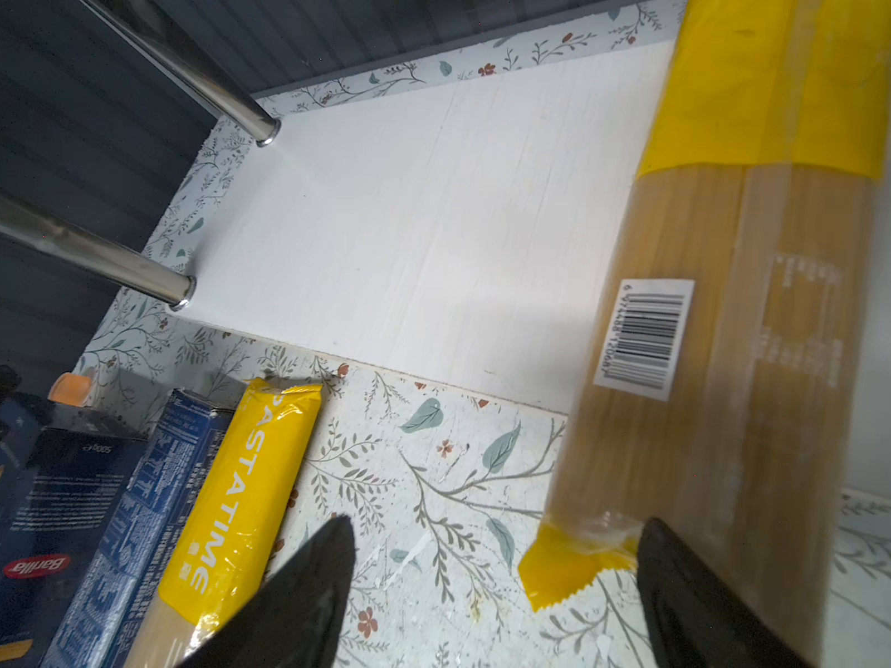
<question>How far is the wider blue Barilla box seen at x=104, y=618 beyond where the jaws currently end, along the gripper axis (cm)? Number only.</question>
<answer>8.3</answer>
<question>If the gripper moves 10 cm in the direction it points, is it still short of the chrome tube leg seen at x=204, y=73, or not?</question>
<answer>Yes</answer>
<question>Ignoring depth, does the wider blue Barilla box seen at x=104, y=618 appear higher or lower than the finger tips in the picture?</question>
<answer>Lower</answer>
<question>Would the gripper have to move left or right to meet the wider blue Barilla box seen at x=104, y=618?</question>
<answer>left</answer>
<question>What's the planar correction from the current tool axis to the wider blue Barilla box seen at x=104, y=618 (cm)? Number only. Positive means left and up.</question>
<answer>27.3, -19.5</answer>
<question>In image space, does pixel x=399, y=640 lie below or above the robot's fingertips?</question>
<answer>Below</answer>
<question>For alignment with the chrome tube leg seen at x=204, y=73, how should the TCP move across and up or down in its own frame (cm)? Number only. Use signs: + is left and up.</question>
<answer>24.2, 12.5</answer>
